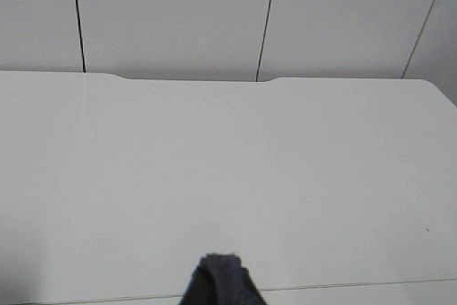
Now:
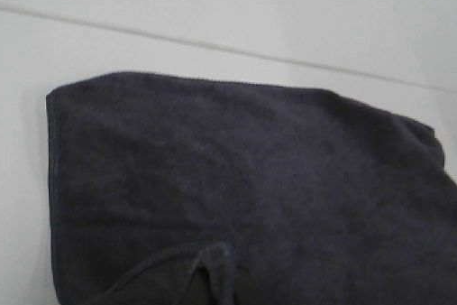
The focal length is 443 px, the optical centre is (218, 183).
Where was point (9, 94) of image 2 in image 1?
out of view
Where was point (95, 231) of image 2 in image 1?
out of view
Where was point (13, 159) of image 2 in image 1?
out of view
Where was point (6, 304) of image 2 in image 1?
out of view
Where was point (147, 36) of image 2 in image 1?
hidden
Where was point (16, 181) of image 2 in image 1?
out of view
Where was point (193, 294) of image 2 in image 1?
on the gripper
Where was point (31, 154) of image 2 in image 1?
out of view
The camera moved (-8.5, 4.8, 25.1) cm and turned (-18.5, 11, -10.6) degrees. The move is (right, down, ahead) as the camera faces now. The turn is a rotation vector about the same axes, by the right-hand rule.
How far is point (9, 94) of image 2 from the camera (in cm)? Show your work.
In image 1: out of view, so can't triangulate
Depth ≈ 28.4 cm
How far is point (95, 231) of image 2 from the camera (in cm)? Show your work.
In image 1: out of view, so can't triangulate
Depth ≈ 25.2 cm
